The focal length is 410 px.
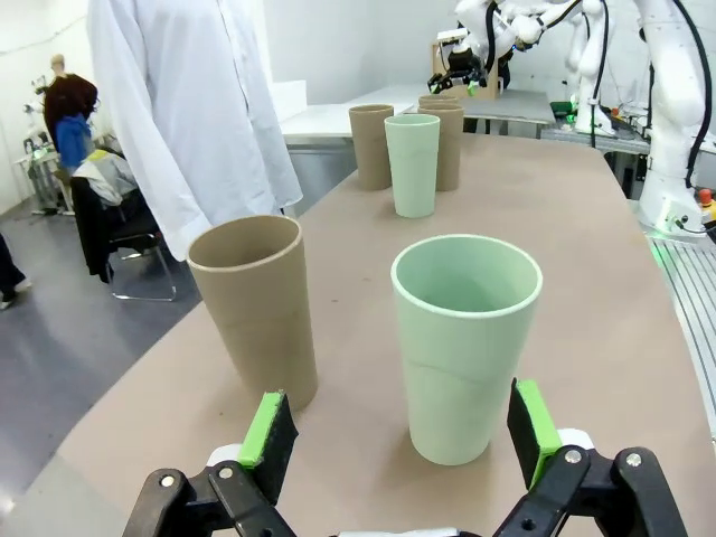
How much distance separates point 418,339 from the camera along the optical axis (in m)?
0.221

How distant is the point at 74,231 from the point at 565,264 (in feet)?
13.503

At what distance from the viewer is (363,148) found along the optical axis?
74.4cm

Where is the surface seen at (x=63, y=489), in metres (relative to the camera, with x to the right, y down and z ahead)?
(-0.274, 0.198, 0.266)

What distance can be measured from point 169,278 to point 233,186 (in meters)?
1.754

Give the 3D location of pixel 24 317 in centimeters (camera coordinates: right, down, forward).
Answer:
(-226.3, 28.0, 207.0)

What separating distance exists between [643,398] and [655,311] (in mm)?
154

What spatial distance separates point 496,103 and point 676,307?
74.81 inches

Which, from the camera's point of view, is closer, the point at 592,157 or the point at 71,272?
the point at 592,157

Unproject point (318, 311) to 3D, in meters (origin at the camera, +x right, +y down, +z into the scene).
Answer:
(-0.047, 0.042, 0.473)

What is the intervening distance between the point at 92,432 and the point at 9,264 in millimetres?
2951

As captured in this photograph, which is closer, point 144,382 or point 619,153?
point 144,382

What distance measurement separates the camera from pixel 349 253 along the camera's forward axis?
581 millimetres

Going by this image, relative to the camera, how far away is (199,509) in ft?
0.272

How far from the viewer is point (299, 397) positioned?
1.126ft

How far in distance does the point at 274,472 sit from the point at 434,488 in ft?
0.694

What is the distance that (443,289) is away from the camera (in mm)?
282

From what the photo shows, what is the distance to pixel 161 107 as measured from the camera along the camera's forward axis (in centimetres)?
68.5

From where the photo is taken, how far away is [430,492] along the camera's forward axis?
269 millimetres

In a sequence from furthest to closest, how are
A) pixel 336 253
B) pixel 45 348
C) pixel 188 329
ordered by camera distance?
pixel 45 348 → pixel 336 253 → pixel 188 329

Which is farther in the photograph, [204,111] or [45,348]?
[45,348]

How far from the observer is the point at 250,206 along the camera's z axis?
0.855m

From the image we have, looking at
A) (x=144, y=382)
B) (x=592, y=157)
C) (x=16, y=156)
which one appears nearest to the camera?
(x=144, y=382)
